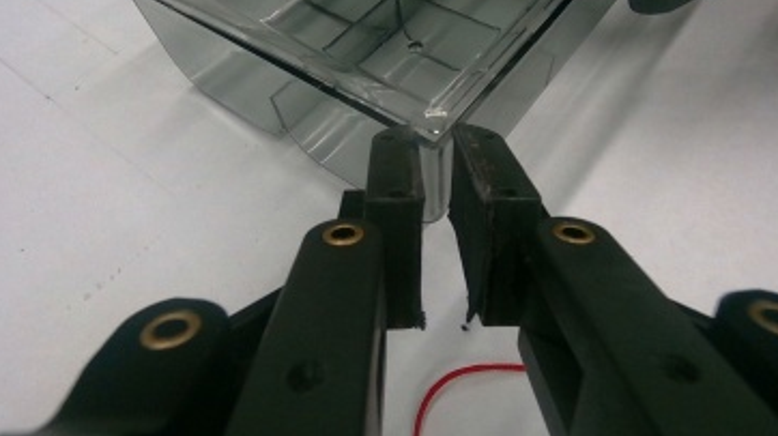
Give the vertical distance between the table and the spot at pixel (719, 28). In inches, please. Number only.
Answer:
0.0
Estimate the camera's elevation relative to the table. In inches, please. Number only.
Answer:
5.1
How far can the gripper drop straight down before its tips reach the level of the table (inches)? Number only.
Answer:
1.6
